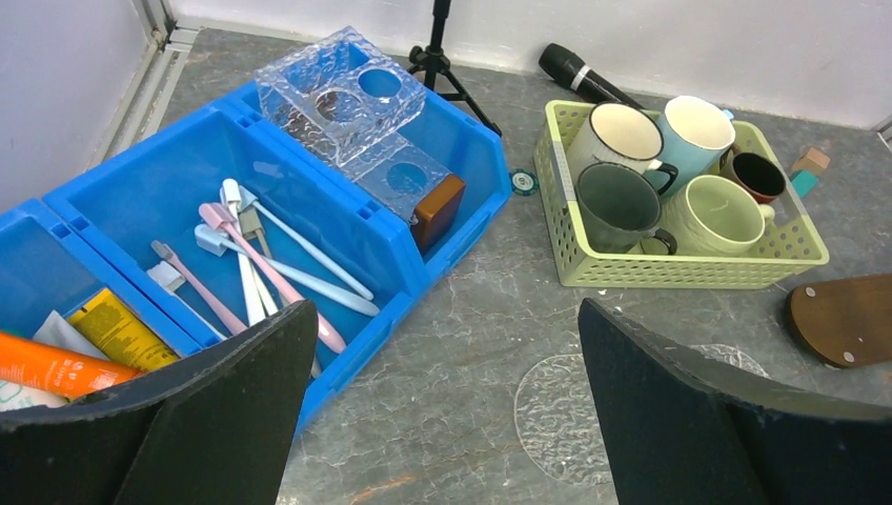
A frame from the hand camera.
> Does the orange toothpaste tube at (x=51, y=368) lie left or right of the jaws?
left
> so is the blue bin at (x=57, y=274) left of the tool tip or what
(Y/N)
Y.
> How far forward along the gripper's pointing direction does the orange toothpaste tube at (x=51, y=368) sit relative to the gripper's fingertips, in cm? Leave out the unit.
5.3
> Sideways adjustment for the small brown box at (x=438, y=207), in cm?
left 1.0
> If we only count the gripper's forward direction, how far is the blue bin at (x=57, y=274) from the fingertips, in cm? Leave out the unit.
12.9
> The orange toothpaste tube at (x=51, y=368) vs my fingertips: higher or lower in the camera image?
Lower.
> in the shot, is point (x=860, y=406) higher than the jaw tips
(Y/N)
N.
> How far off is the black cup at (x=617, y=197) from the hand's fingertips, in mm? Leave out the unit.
397
